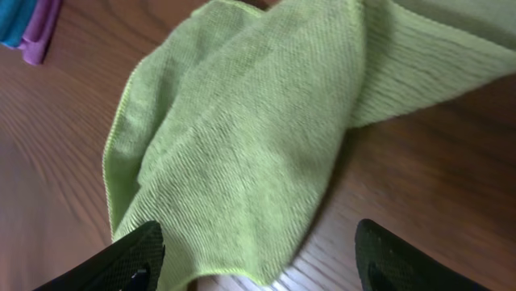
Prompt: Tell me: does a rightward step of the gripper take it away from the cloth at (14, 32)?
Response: Yes.

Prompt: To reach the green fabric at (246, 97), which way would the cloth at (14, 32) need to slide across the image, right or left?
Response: Right.

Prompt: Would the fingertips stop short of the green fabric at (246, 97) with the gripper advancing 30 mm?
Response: Yes.

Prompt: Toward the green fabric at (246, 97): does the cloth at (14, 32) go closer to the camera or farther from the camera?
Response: Closer.

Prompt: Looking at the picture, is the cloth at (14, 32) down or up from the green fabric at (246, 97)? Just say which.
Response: Up.

